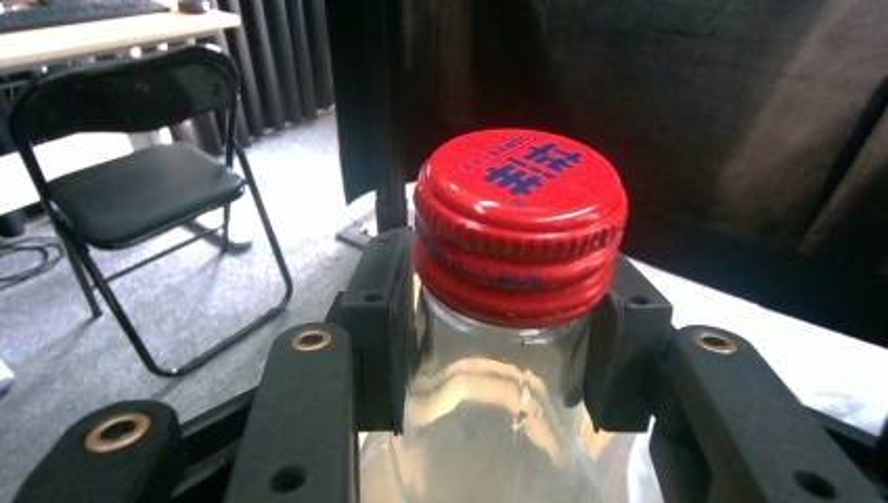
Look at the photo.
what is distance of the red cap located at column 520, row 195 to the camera 0.071 metres
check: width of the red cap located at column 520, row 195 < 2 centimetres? no
